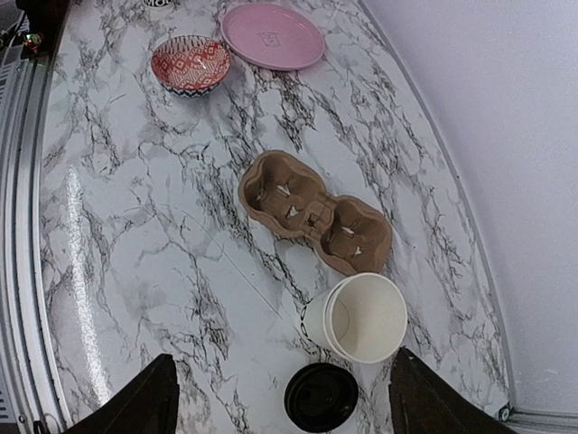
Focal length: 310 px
left/right distance from the fingertips to the round black plastic lid
Report lengths in inches. A rough figure will do.
Looks like 2 inches to the right.

Gripper aimed at the brown moulded-pulp cup tray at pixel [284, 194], within 2 inches? Yes or no?
no

Estimate how much forward motion is left before the fingertips draw even with the round black plastic lid. Report lengths in inches. A rough figure will do.
6 inches forward.

